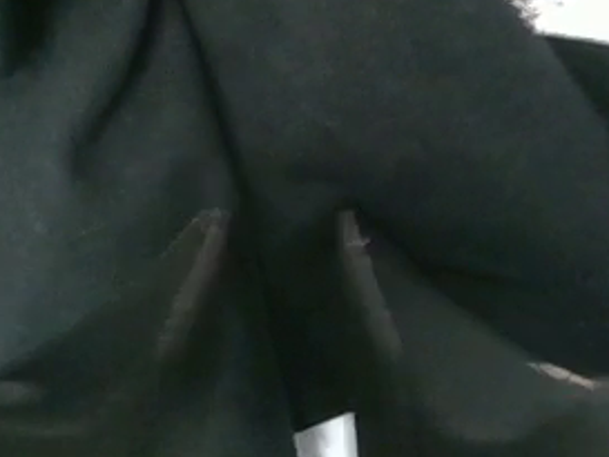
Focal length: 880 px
- How far off is the spot at x=262, y=161 from whoever took this picture?
- It's about 6.0 in away.
- Is the spot at x=279, y=152 in front of the spot at x=393, y=413, as seen from the camera? (yes/no)
- no
- Of the two, the spot at x=482, y=90 and the spot at x=97, y=355, which is closest to the camera?
- The spot at x=97, y=355, it seems.
- The spot at x=395, y=132 vs the spot at x=141, y=400, which is nearer the lens?
- Closer: the spot at x=141, y=400
